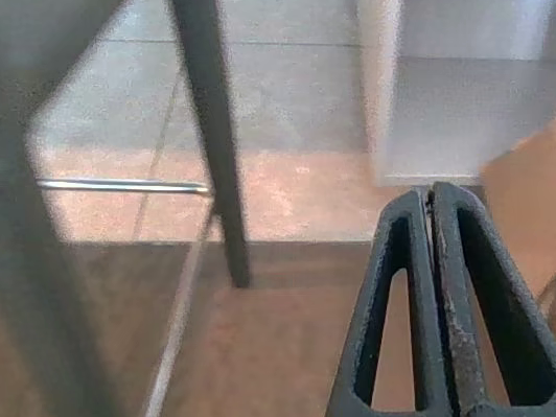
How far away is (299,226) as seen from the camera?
1064 mm

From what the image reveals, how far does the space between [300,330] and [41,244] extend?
23.08 inches

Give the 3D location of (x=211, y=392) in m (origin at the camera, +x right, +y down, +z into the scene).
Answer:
(-0.078, 0.231, 0.857)

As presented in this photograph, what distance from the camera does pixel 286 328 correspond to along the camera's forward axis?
921 mm

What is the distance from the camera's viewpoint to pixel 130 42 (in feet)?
4.96

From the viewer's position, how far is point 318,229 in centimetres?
105.8

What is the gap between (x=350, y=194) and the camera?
1.11 m

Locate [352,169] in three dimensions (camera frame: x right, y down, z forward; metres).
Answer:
(0.133, -0.066, 1.154)

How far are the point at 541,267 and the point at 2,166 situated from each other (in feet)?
1.95

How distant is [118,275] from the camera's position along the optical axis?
101.1 cm

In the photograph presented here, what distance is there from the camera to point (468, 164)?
37.82 inches

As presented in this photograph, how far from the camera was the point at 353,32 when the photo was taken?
1.50 m

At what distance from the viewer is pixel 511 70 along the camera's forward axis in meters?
1.14

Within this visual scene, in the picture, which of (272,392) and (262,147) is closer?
(272,392)

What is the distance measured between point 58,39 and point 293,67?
108.4cm

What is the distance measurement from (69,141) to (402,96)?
591mm

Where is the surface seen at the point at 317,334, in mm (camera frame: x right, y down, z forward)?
(57, 172, 911)

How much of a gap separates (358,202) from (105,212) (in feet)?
1.32

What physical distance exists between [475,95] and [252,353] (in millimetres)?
555
